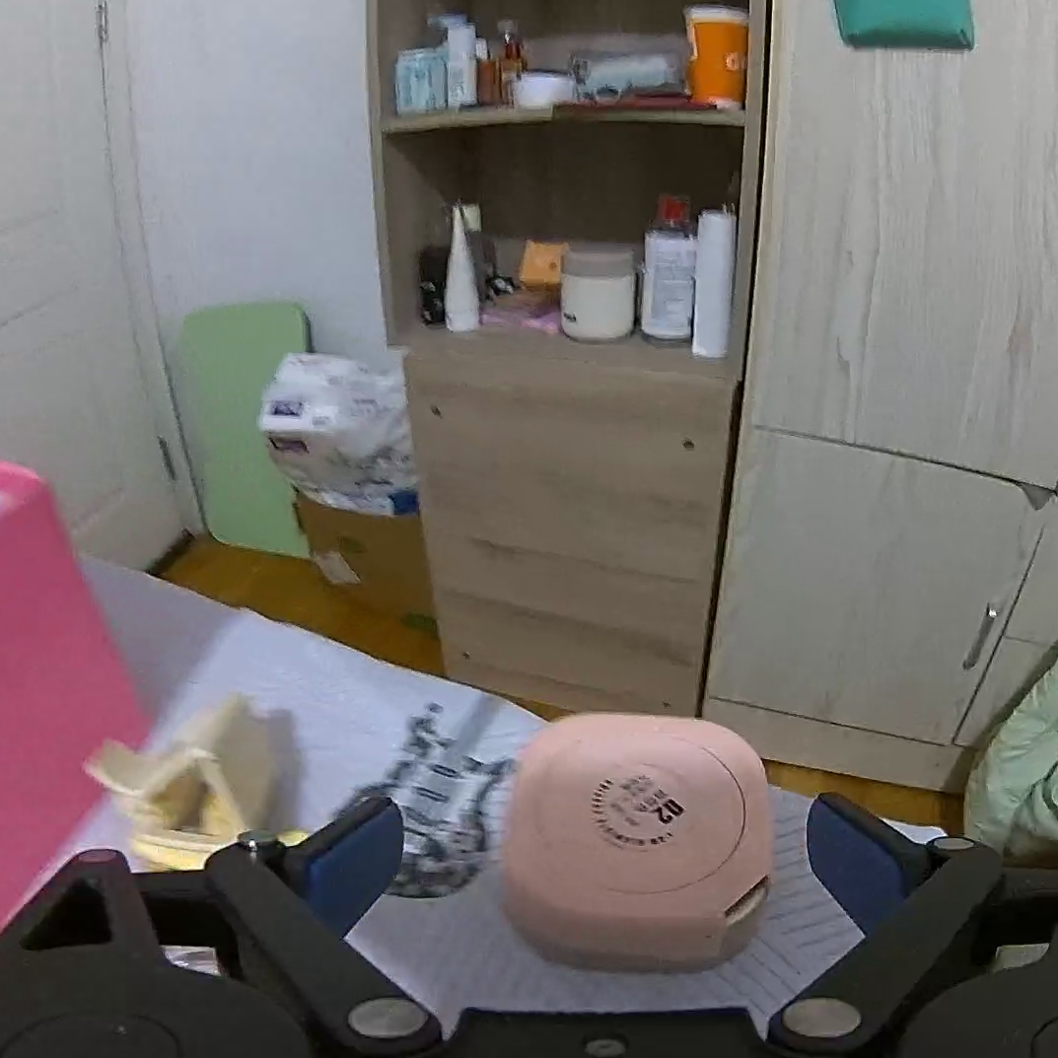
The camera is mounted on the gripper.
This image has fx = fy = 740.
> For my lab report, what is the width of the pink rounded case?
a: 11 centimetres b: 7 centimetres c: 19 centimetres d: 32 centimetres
b
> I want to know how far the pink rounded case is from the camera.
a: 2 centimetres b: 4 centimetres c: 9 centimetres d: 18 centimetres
d
